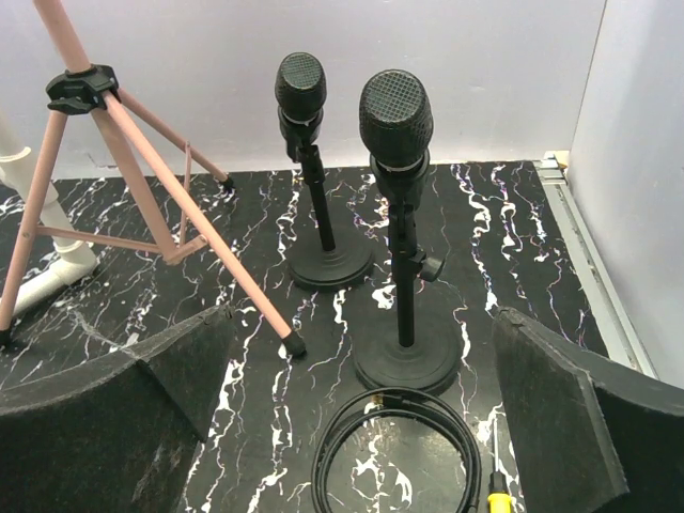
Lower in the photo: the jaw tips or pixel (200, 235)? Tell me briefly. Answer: The jaw tips are lower in the photo.
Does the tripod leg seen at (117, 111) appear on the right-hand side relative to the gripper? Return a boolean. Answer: false
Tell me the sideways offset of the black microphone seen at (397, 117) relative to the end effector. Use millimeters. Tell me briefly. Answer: For the black microphone seen at (397, 117): 17 mm to the right.
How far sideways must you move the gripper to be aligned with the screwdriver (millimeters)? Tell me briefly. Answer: Best guess: 104 mm to the right.
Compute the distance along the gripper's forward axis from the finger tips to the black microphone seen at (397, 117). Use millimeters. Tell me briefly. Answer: Estimated 137 mm.
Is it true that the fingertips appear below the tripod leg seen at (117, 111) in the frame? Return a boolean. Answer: True.
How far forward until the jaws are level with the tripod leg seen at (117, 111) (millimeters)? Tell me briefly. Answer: Close to 287 mm.
